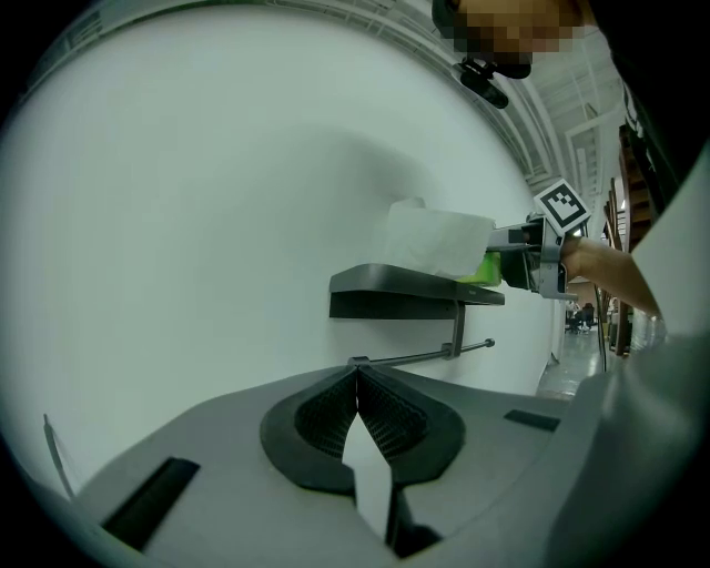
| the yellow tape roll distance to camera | not in view |
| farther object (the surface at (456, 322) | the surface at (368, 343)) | the surface at (368, 343) |
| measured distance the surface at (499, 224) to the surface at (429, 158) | 38.7 cm |
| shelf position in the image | (405, 292) |
